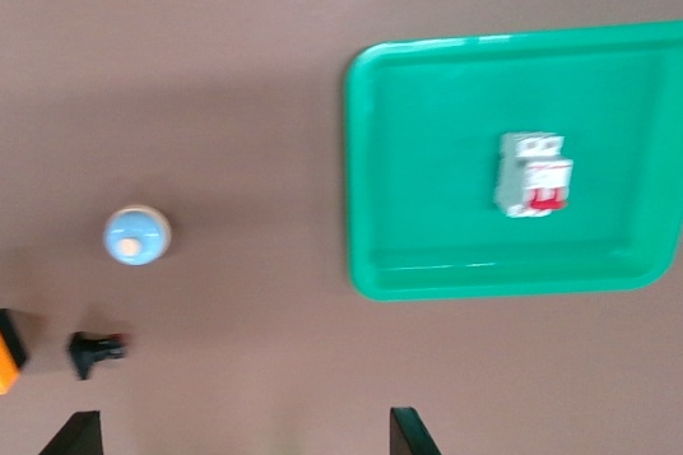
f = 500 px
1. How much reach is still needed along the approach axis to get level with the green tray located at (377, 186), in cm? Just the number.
36.2
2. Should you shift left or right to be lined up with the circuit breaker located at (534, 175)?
right
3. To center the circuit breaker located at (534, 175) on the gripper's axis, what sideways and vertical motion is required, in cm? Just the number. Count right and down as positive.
+24.2, -8.4
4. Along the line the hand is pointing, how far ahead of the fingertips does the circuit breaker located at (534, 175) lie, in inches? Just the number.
11.1
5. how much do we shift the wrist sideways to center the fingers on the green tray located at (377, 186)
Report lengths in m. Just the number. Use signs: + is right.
+0.118
